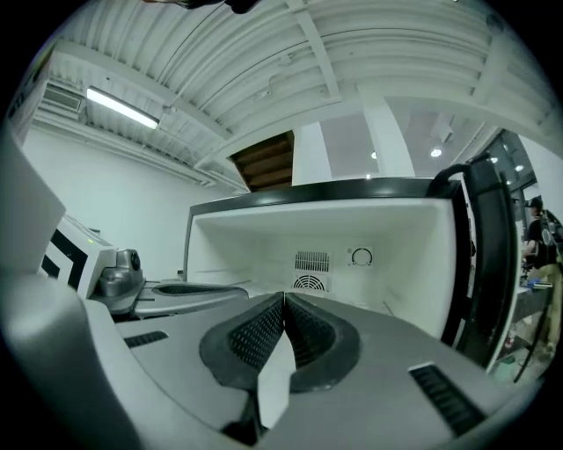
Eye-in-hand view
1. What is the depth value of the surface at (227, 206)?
Approx. 0.22 m.
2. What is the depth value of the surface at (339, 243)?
Approx. 0.32 m.
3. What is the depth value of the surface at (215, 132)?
Approx. 1.91 m.
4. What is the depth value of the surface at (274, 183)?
Approx. 2.95 m.
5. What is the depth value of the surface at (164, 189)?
Approx. 2.64 m.
